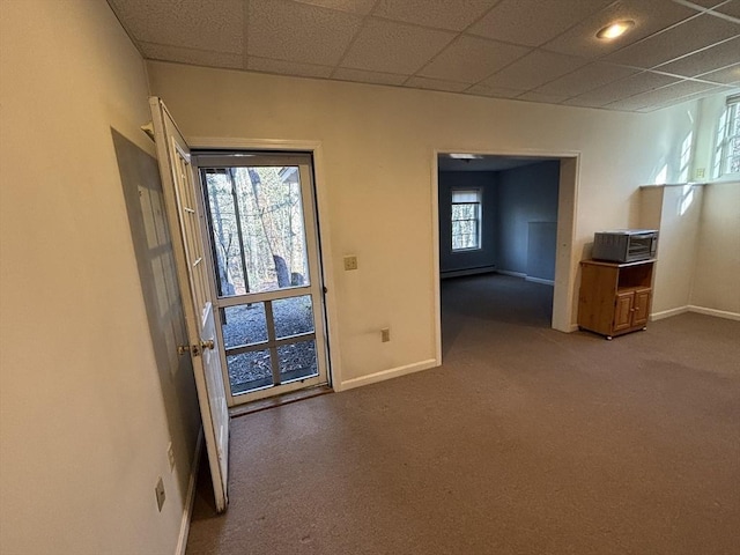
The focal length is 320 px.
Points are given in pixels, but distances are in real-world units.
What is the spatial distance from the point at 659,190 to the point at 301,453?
4.71 meters

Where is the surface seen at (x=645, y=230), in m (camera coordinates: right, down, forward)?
(3.08, -0.52, 3.61)

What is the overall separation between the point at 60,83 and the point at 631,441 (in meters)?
3.27

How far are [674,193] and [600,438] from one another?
11.2ft

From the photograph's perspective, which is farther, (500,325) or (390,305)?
(500,325)

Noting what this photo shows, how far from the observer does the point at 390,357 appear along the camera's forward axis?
3.02 m

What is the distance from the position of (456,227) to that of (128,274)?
7.13 m

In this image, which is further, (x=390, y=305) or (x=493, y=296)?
(x=493, y=296)

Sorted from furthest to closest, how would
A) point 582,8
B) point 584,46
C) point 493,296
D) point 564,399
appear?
point 493,296 > point 564,399 > point 584,46 > point 582,8

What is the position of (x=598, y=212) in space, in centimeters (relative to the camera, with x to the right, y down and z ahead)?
(264, -76, 374)

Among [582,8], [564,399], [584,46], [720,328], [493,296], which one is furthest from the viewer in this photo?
[493,296]

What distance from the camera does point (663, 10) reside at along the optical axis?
70.2 inches

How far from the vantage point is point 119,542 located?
98cm

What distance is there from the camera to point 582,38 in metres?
2.02

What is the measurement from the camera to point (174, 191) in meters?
1.43

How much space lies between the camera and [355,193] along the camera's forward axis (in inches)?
104

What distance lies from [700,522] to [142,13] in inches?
143

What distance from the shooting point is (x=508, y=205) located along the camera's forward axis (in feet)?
25.0

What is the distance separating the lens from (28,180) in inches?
31.1

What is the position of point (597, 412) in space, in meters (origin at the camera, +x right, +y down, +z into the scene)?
(1.66, 0.99, 2.37)

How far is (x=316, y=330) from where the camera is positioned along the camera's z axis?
287 cm

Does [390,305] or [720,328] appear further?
[720,328]

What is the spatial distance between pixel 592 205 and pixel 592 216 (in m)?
0.13
